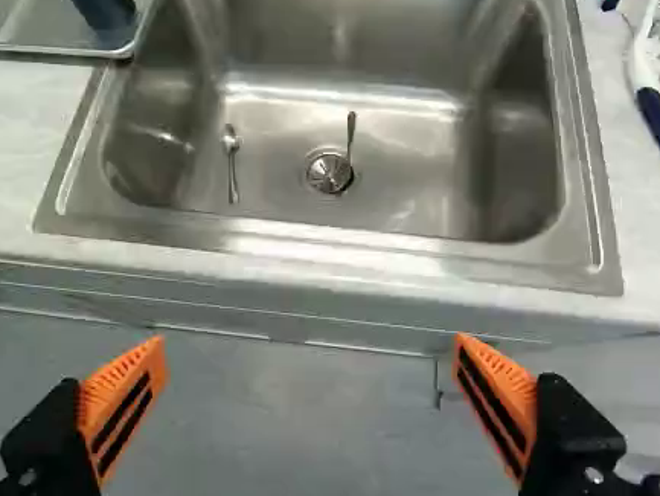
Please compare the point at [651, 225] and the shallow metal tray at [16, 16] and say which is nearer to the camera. That's the point at [651, 225].
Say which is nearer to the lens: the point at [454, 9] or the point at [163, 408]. The closer one is the point at [454, 9].
